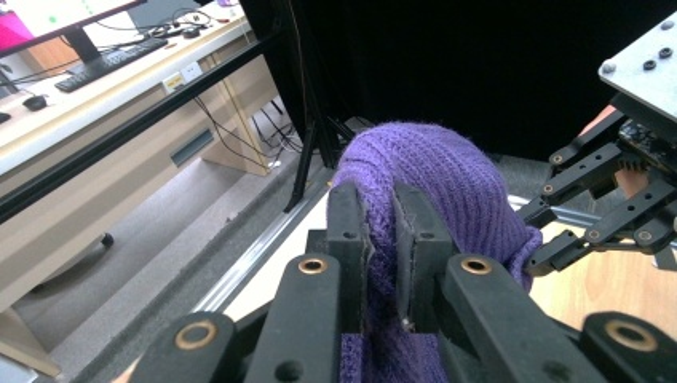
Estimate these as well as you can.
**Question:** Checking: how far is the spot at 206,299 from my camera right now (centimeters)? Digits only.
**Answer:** 131.4

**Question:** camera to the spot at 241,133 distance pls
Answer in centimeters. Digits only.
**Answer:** 166.6

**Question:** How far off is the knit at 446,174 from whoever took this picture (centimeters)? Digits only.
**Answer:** 13.4

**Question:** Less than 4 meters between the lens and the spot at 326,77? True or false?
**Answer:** true

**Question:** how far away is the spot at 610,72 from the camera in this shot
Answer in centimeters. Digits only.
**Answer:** 17.1

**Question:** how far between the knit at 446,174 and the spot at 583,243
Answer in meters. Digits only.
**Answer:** 0.132

